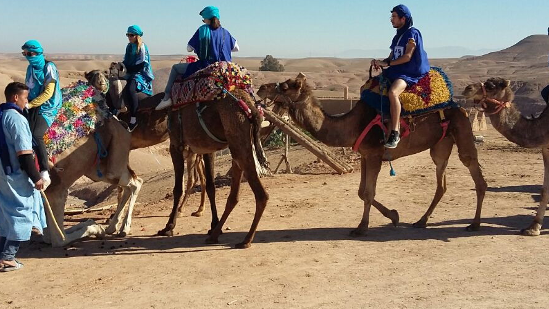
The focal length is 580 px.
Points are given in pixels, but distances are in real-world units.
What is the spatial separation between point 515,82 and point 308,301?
51.0 m

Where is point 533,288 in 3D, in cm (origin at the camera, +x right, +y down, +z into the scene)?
(259, 134, 602)

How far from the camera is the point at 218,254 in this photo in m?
7.24

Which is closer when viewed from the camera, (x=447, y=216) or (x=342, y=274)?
(x=342, y=274)

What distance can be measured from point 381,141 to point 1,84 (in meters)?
43.5

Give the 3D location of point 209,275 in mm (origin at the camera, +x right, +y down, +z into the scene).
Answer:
(-730, 1339, 6451)

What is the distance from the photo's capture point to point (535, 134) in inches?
320

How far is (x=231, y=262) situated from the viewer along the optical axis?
6881mm

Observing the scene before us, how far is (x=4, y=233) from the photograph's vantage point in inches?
259

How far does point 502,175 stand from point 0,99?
28.3 meters

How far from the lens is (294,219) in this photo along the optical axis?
9.17 m

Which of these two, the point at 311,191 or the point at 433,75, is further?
the point at 311,191

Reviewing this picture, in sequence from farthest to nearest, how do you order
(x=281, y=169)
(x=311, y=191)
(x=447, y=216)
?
(x=281, y=169)
(x=311, y=191)
(x=447, y=216)

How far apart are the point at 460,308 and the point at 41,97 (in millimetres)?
5253

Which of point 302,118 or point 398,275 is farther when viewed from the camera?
point 302,118

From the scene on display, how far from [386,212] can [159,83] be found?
87.1ft

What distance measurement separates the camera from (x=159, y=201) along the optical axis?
1157cm

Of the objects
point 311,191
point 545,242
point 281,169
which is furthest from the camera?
point 281,169

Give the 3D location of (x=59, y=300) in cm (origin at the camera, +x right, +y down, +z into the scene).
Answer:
(-215, 146, 572)

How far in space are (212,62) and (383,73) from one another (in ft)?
7.82

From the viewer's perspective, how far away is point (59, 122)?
750 centimetres

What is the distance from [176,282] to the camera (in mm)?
6241

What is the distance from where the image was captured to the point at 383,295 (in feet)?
19.0
